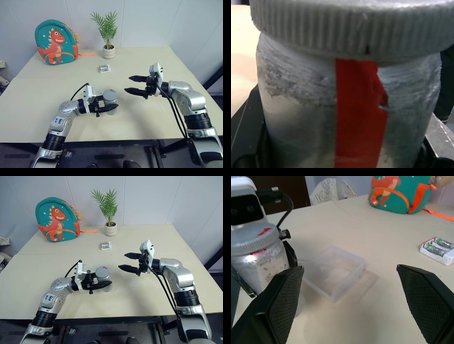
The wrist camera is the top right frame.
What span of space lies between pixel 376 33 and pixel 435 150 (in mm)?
34

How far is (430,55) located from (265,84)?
4.1cm

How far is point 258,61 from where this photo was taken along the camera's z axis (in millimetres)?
59

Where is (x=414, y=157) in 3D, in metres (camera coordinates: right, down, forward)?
(0.019, 0.019, 0.066)

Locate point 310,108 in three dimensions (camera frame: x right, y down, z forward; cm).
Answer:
(-0.7, 0.6, 5.6)

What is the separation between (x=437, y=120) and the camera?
2.85 inches

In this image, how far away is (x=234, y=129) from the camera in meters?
0.062

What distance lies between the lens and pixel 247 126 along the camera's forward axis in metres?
0.062

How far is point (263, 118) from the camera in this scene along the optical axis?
2.53 inches

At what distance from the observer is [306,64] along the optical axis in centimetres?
5.4

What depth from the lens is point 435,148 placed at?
6.5 centimetres

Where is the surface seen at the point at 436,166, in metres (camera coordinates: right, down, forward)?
(0.023, 0.021, 0.064)

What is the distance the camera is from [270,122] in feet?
0.196

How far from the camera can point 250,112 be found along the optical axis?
6.6 centimetres
